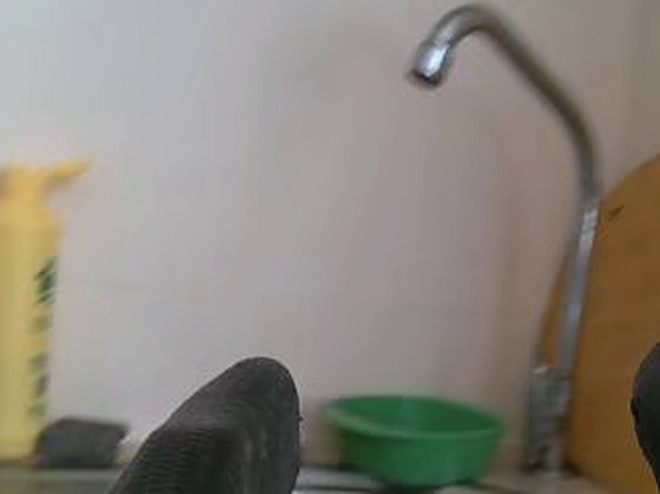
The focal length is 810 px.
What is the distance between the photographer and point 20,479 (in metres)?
0.522

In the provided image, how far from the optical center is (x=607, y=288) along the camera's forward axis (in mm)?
675

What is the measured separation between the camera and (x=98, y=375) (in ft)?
1.975

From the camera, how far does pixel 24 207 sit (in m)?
0.550

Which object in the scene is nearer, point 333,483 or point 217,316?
point 333,483

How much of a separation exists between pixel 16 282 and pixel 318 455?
251 mm

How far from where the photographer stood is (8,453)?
543 mm

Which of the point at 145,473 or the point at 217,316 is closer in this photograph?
the point at 145,473

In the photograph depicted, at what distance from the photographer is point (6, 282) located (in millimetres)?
541

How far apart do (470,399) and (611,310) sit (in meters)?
0.151

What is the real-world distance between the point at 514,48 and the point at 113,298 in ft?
1.109

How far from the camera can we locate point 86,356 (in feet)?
1.965

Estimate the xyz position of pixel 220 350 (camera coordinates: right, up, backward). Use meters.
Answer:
(-0.084, -0.082, -0.634)

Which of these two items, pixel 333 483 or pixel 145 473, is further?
pixel 333 483

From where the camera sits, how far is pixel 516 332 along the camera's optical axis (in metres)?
0.734

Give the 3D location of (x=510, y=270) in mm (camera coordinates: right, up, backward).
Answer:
(167, -22, -730)
